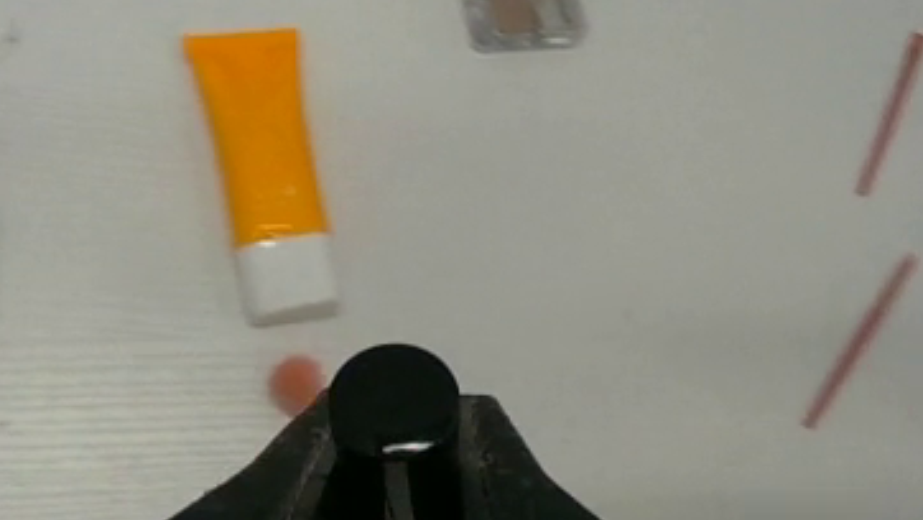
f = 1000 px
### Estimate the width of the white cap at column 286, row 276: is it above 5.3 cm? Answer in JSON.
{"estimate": false}

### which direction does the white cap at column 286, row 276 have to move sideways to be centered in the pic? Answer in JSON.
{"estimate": "right"}

